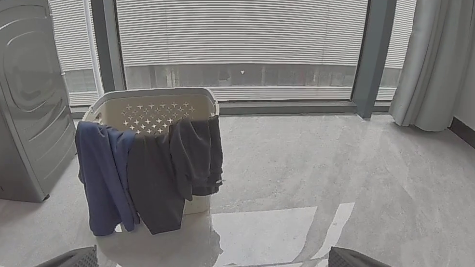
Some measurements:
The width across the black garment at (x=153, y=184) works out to 12.9 centimetres.
